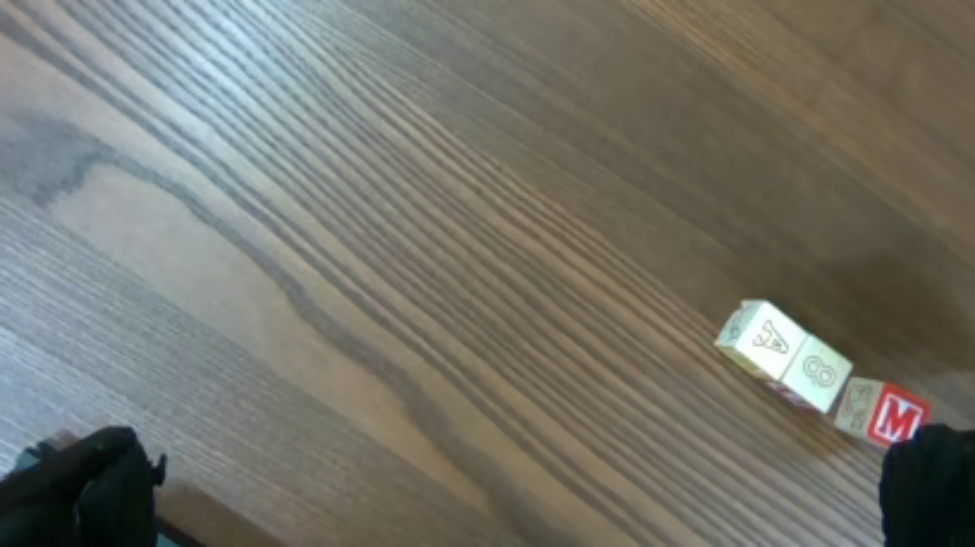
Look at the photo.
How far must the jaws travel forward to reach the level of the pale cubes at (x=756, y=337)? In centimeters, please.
25.0 centimetres
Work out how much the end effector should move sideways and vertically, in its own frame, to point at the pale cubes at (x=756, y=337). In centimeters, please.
Right by 11.5 centimetres and down by 16.6 centimetres
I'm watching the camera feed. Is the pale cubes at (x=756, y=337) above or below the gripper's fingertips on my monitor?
Above
